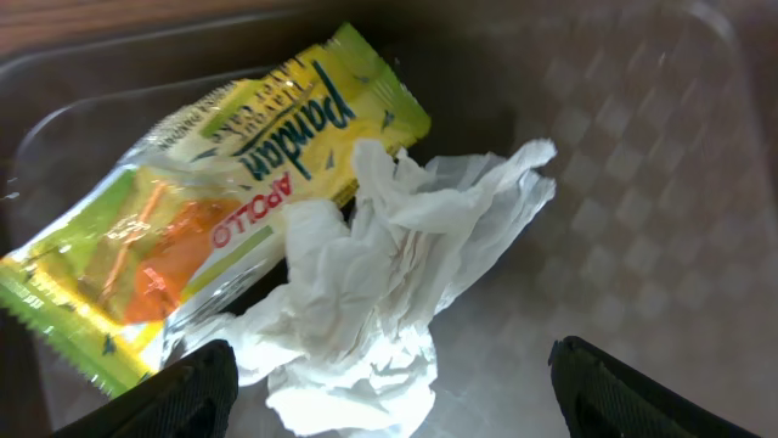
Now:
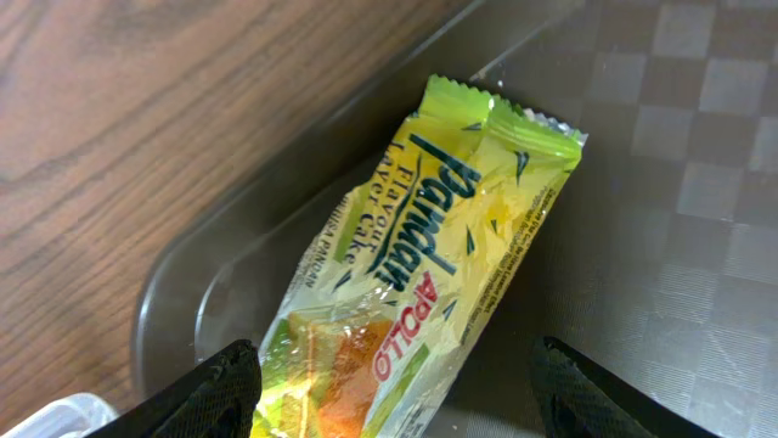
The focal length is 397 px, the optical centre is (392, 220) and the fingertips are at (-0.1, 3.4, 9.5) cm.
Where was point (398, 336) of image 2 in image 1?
[244, 215]
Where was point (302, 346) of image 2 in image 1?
[141, 200]
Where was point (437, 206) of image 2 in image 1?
[311, 124]
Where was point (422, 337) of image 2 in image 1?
[267, 221]
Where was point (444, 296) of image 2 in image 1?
[296, 194]
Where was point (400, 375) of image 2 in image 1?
[238, 246]
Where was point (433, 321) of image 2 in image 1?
[281, 211]
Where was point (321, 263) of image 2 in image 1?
[184, 132]
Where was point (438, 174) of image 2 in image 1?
[322, 101]
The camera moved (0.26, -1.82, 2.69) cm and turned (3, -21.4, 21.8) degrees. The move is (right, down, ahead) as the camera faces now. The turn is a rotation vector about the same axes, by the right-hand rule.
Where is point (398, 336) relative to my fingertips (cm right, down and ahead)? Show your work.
Match in image 1: (244, 215)
Lens distortion: small
Corrected for the turn = (244, 215) rotated by (-3, 21.4, -21.8) degrees = (407, 260)
Parallax in y = 260 - 336 = -76 px
Pixels from centre = 260 - 220 = 40 px
Depth = (focal length * move down - pixels from centre * move ahead) / parallax = (397 * (-1.82) - 40 * 2.69) / (-76) = (-722.54 - 107.6) / (-76) = -830.14 / (-76) = 10.9 cm
Right of the camera = (x - centre x) * depth / focal length = (398 - 392) * 10.9 / 397 = 0.2 cm
Down from the camera = (y - centre y) * depth / focal length = (336 - 220) * 10.9 / 397 = 3.2 cm
From the fingertips = (right, down, depth) - fingertips = (0.2, 3.2, 10.9) - (-0.1, 3.4, 9.5) = (0.3, -0.2, 1.4) cm
Would closing now pinch that exact spot? maybe
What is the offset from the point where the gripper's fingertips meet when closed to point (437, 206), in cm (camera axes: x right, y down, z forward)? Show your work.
Match in image 1: (311, 124)
Lens distortion: small
Corrected for the turn = (311, 124) rotated by (-3, 21.4, -21.8) degrees = (432, 155)
Parallax in y = 155 - 206 = -51 px
Pixels from centre = 155 - 220 = -65 px
Depth = (focal length * move down - pixels from centre * move ahead) / parallax = (397 * (-1.82) - (-65) * 2.69) / (-51) = (-722.54 - (-174.85)) / (-51) = -547.69 / (-51) = 10.7 cm
Right of the camera = (x - centre x) * depth / focal length = (437 - 392) * 10.7 / 397 = 1.2 cm
Down from the camera = (y - centre y) * depth / focal length = (206 - 220) * 10.7 / 397 = -0.4 cm
From the fingertips = (right, down, depth) - fingertips = (1.2, -0.4, 10.7) - (-0.1, 3.4, 9.5) = (1.3, -3.8, 1.2) cm
Would closing now pinch that exact spot? no
